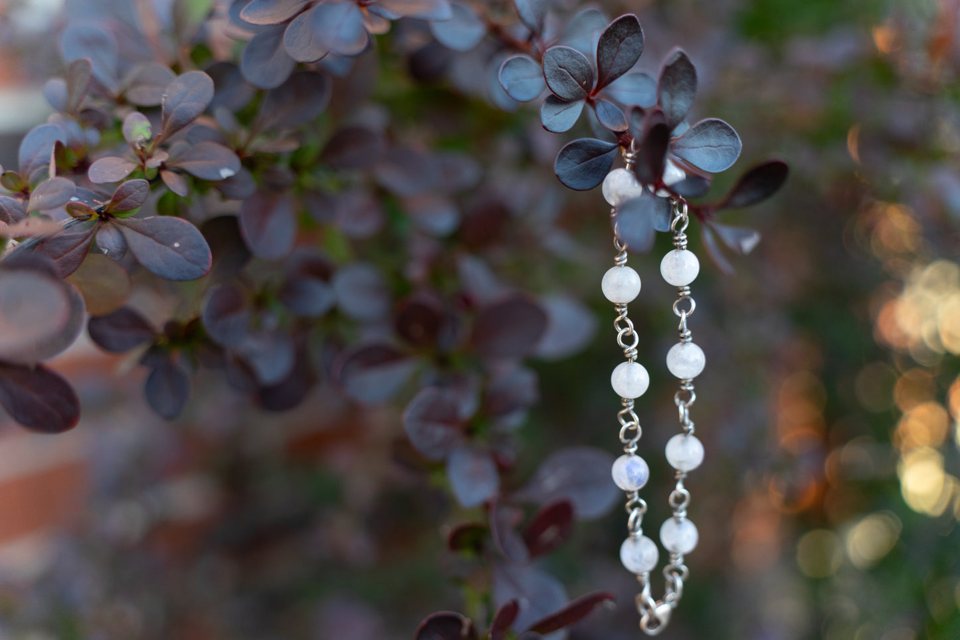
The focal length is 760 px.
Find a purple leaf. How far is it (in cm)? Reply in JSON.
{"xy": [575, 482], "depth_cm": 16.3}
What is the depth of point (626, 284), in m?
0.130
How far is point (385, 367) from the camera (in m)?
0.169
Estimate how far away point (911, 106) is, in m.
0.224
